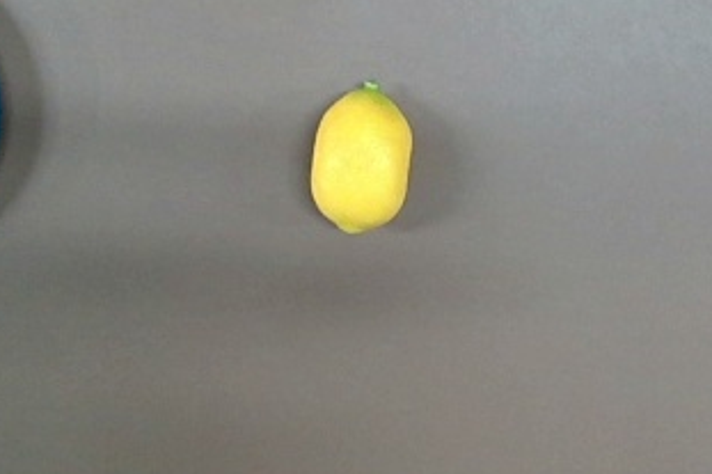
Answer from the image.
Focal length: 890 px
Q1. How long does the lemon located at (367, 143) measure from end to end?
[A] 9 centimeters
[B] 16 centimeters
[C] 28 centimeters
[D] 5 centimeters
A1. A

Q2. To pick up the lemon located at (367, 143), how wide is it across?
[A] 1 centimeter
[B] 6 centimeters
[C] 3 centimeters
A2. B

